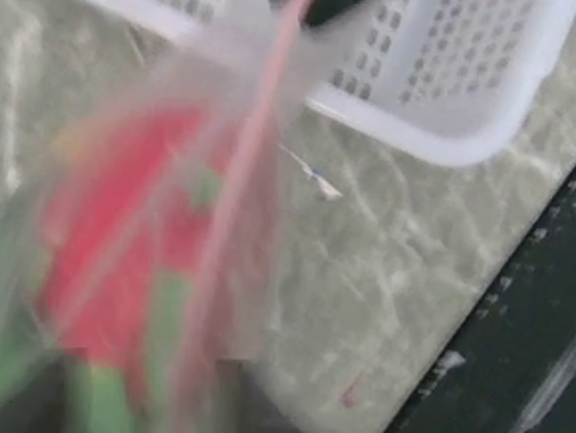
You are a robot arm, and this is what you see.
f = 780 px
sensor-to-surface at (296,6) distance	18.7 centimeters.
the surface at (378,173) depth from viewpoint	48.5 centimeters.
the surface at (106,58) depth estimate	44.2 centimeters.
the surface at (400,82) camera range	48.2 centimeters.
the surface at (308,267) distance from lens	46.9 centimeters.
the surface at (378,173) ↔ the surface at (400,82) distance	5.5 centimeters.
